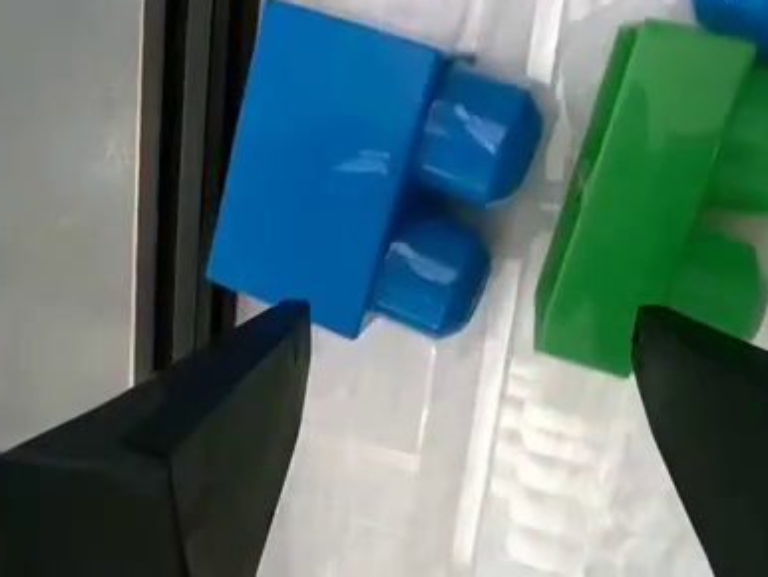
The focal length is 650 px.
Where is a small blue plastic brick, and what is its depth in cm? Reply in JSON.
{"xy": [383, 132], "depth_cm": 12.4}
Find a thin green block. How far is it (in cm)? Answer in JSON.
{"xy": [715, 128], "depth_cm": 10.4}
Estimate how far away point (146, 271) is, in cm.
17.3
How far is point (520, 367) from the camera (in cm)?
16.0
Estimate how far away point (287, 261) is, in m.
0.136
